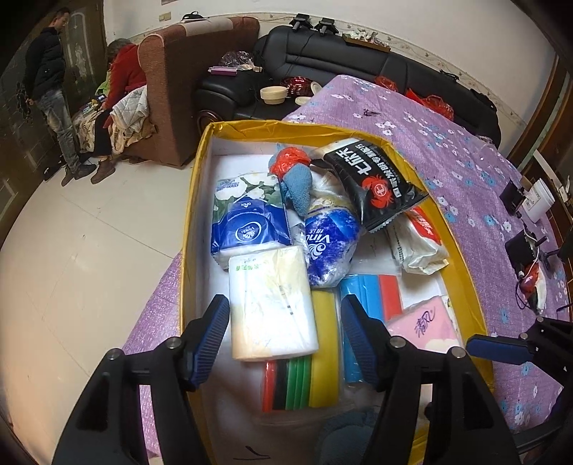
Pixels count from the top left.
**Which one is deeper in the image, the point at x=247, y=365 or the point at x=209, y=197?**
the point at x=209, y=197

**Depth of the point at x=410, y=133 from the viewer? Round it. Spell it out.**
thirty-six centimetres

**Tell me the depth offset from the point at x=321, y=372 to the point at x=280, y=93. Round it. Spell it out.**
eighty-eight centimetres

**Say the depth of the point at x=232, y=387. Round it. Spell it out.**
twelve centimetres

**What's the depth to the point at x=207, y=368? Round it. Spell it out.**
seven centimetres

